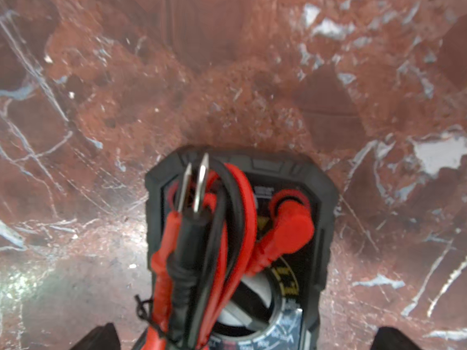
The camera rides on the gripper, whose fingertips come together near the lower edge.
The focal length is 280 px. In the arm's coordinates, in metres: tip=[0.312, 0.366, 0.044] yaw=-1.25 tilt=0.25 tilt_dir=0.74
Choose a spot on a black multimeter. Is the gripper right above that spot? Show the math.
Black multimeter: at (264, 335)
Going straight down, the gripper lands at: (246, 325)
Gap right in the picture ≈ 0.006 m
Gap up in the picture ≈ -0.004 m
Picture right, in the arm's axes = (cos(yaw), sin(yaw)) = (cos(-1.25), sin(-1.25)) = (0.315, -0.949)
Picture up, in the arm's axes = (-sin(yaw), cos(yaw)) = (0.949, 0.315)
Move = gap right * picture right + gap up * picture up = 0.006 * (0.315, -0.949) + (-0.004) * (0.949, 0.315) = (-0.002, -0.007) m
Target = tip + move = (0.312, 0.366) + (-0.002, -0.007) = (0.310, 0.359) m
Distance to move = sqrt((-0.002)^2 + (-0.007)^2) = 0.007 m
Lined up (within 0.02 m)? 0.007 < 0.02, so yes
